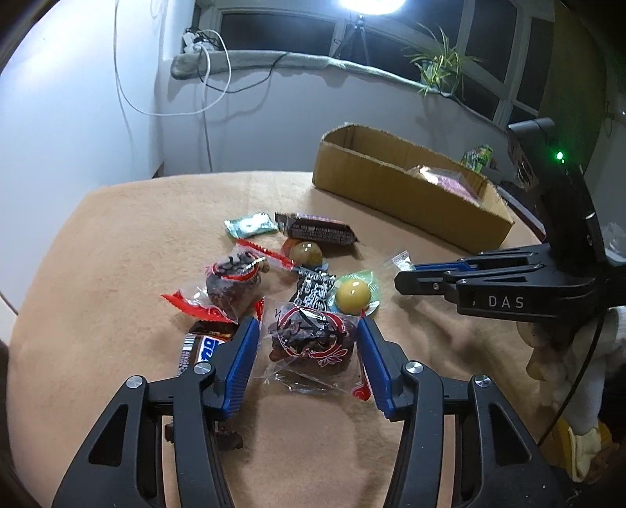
How far away from the viewer does the tan-covered counter at [117, 274] sit in cm? Round it. -> About 16 cm
Depth to the point at [227, 251], please. I need it in cm. Round it. -> About 20 cm
Does the small green packet at [250, 225] appear closer to the camera than the point at [206, 257] in this picture? True or false? -> False
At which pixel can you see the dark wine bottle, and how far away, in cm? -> I can't tell, because I don't see any dark wine bottle.
Estimate the distance that separates the point at [498, 156] and the point at [154, 132]. I need it in cm. Round it. -> About 138 cm
Give the pixel coordinates of any dark snack cake. -> [311, 344]
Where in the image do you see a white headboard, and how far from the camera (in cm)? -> I can't spot any white headboard.
